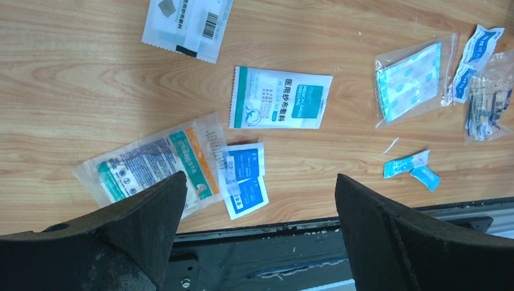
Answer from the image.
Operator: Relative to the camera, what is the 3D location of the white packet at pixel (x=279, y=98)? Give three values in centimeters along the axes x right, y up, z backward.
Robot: (1.7, 4.9, -26.1)
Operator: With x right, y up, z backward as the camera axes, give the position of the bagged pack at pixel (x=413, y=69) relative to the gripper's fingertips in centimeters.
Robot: (17.6, 10.8, -15.1)
